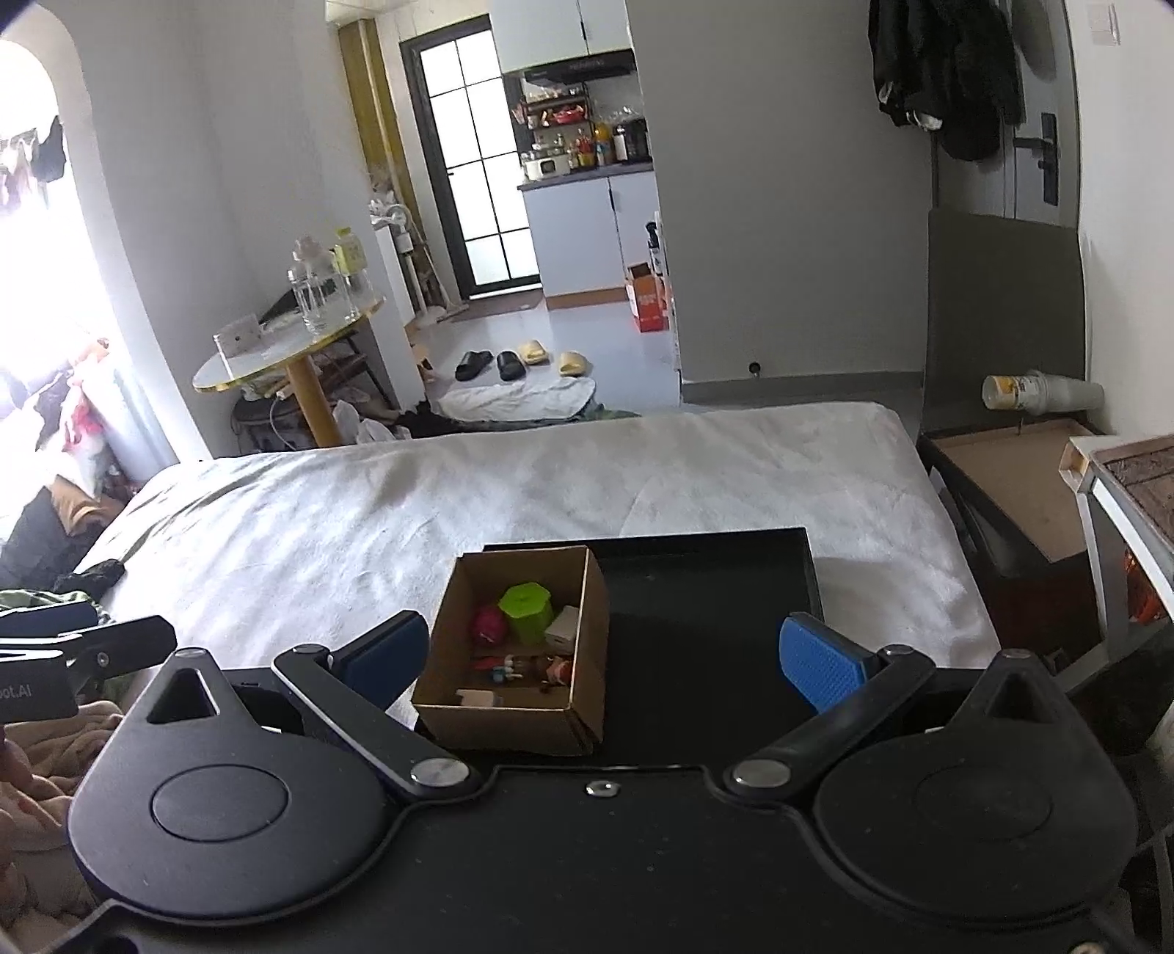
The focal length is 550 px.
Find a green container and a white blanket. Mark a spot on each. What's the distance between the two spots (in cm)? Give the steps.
Green container: at (527, 607), depth: about 57.6 cm
White blanket: at (266, 555), depth: about 86.3 cm
Gap across the image: about 53.4 cm
Depth gap = 86.3 - 57.6 = 28.7 cm
Straight-line distance = sqrt(gap across the image^2 + depth gap^2) = sqrt(53.4^2 + 28.7^2) = 60.6 cm
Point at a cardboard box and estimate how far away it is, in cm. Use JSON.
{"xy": [560, 720], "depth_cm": 42.8}
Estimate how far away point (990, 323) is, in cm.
80.2
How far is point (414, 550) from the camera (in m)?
0.803
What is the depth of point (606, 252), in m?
2.903
